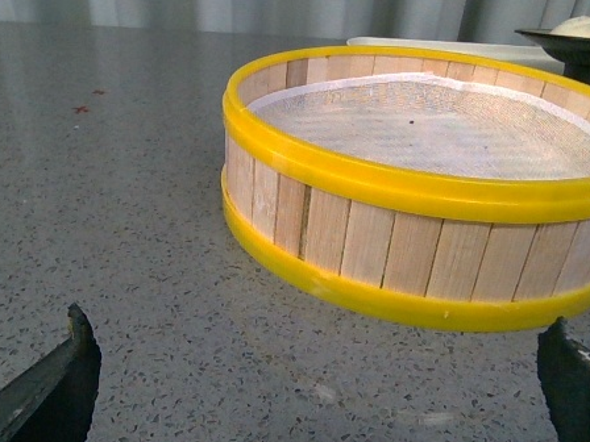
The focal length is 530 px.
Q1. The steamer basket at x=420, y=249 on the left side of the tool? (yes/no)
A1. No.

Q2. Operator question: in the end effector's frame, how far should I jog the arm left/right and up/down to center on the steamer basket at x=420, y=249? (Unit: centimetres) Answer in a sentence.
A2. Aligning the claw with the steamer basket at x=420, y=249 in gripper coordinates takes 5.0 cm right and 3.4 cm down.

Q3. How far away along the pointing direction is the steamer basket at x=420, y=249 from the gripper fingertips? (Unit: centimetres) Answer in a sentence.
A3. Measured along the approach axis, the fingertips are short of the steamer basket at x=420, y=249 by 9.3 cm.

